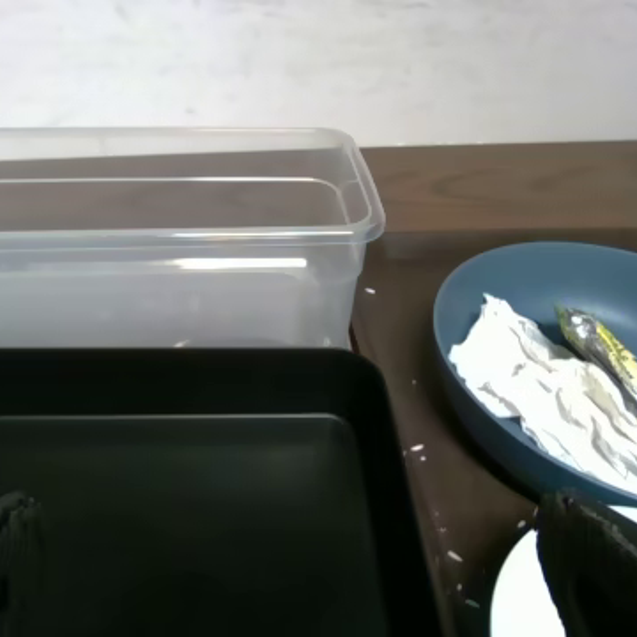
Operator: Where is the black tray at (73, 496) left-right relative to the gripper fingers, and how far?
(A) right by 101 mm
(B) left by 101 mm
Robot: B
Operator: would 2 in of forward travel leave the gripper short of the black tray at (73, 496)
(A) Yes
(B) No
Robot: A
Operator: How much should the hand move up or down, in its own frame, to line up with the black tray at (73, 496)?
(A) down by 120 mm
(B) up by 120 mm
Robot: A
